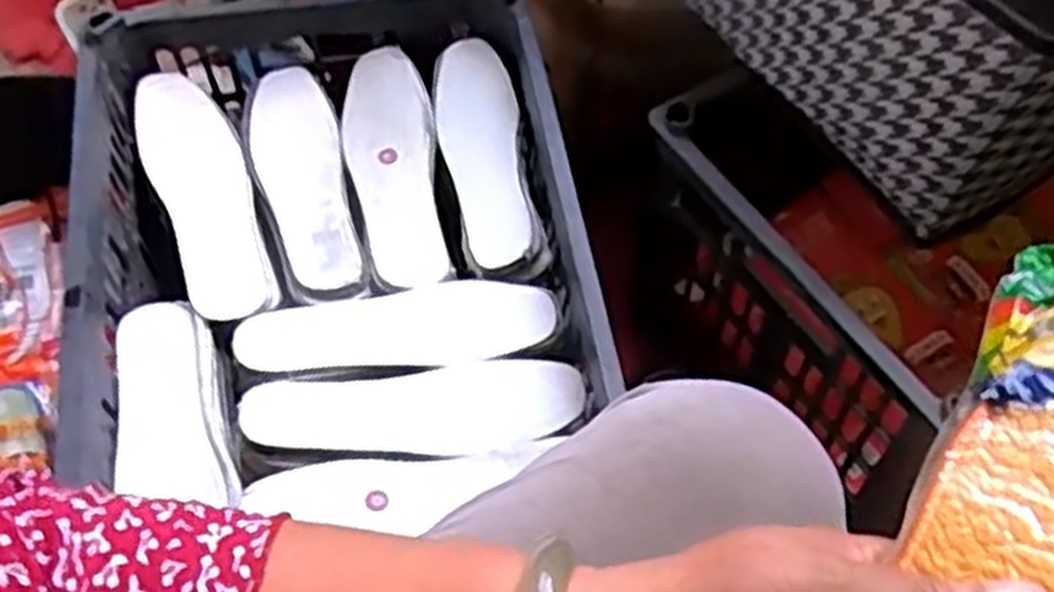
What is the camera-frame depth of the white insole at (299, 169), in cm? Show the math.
Edges: (282, 68), (326, 299)
Physical size parallel to the image plane ≈ 18.1 cm
Size in pixels = √((326 - 282)² + (299 - 68)²) = 235 px
Focal length ≈ 1010 px
Distance from the camera = focal length · physical size / size in pixels = 1010 · 18.1 / 235 = 77.8 cm
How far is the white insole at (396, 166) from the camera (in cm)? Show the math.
Edges: (378, 48), (410, 288)
Physical size parallel to the image plane ≈ 18.8 cm
Size in pixels = √((410 - 378)² + (288 - 48)²) = 242 px
Distance from the camera = focal length · physical size / size in pixels = 1010 · 18.8 / 242 = 78.5 cm
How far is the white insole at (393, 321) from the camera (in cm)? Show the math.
Edges: (235, 358), (557, 307)
Physical size parallel to the image plane ≈ 23.1 cm
Size in pixels = √((557 - 235)² + (358 - 307)²) = 326 px
Distance from the camera = focal length · physical size / size in pixels = 1010 · 23.1 / 326 = 71.6 cm
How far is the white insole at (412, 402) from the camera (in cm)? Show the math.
Edges: (241, 433), (585, 398)
Physical size parallel to the image plane ≈ 23.4 cm
Size in pixels = √((585 - 241)² + (433 - 398)²) = 346 px
Distance from the camera = focal length · physical size / size in pixels = 1010 · 23.4 / 346 = 68.3 cm
